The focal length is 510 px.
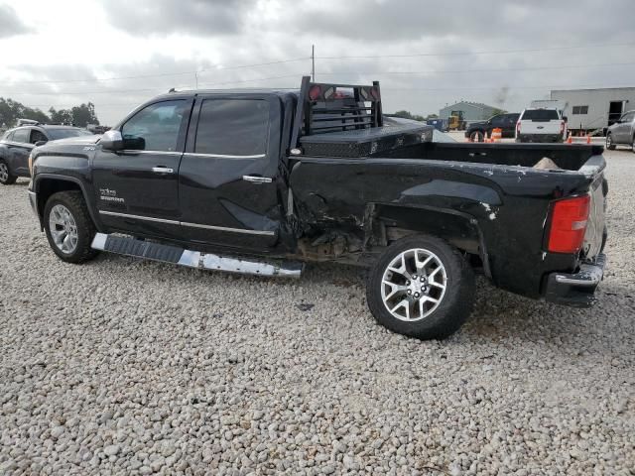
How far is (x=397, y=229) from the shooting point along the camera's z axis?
4.10m

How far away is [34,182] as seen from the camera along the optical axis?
18.1ft

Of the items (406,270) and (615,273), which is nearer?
(406,270)

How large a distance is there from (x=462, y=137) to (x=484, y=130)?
3.11 m

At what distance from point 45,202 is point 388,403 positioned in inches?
180

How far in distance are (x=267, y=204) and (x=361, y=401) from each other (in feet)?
6.12

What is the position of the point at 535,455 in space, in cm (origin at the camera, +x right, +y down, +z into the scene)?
(106, 106, 248)

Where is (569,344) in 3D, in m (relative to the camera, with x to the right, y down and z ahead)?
(1.78, 0.75, 3.62)

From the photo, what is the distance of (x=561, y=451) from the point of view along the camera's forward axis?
8.23 feet

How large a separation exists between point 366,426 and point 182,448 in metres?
0.95

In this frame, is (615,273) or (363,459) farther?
(615,273)

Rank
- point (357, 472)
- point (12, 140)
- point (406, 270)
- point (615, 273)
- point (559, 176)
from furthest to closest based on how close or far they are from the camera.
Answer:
point (12, 140), point (615, 273), point (406, 270), point (559, 176), point (357, 472)

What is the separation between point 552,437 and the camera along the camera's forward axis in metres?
2.62

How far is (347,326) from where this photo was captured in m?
3.90

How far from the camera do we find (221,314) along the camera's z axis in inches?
163

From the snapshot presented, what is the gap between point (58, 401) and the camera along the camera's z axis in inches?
117

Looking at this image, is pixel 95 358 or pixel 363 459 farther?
pixel 95 358

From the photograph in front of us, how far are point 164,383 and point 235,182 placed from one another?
177 centimetres

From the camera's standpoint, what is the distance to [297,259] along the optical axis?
14.9ft

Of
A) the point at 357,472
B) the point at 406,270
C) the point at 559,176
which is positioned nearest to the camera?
the point at 357,472

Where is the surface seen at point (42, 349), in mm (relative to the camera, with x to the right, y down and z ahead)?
(-1936, 785, 3594)

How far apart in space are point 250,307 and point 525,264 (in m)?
2.18

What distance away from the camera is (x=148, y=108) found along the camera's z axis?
4.82m
